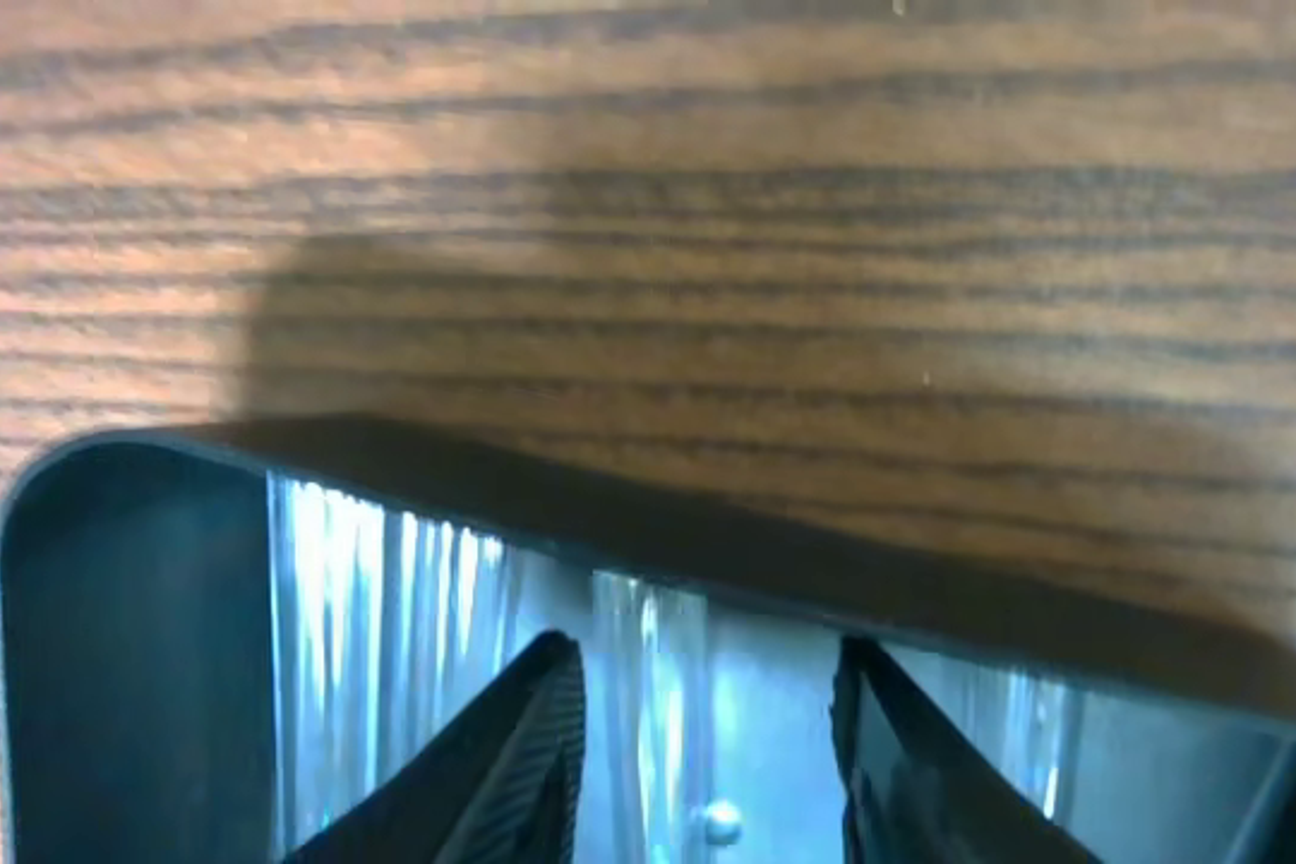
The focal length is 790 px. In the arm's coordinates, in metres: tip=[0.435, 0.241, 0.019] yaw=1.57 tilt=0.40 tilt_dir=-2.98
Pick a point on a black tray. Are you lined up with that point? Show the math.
Black tray: pixel (133, 598)
Going straight down, the gripper lands at: (738, 581)
Error right in the picture: about -0.085 m
Error up in the picture: about 0.005 m (as if seen from straight overhead; perspective puts the point's pixel below the landing spot)
Picture right, in the arm's axes = (cos(yaw), sin(yaw)) = (cos(1.57), sin(1.57)) = (0.001, 1.000)
Picture up, in the arm's axes = (-sin(yaw), cos(yaw)) = (-1.000, 0.001)
Move = error right * picture right + error up * picture up = -0.085 * (0.001, 1.000) + 0.005 * (-1.000, 0.001) = (-0.005, -0.085) m
Goal = tip + move = (0.435, 0.241) + (-0.005, -0.085) = (0.430, 0.156) m
Length of the move = sqrt((-0.005)^2 + (-0.085)^2) = 0.085 m
Lined up (within 0.02 m)? 0.085 >= 0.02, so no
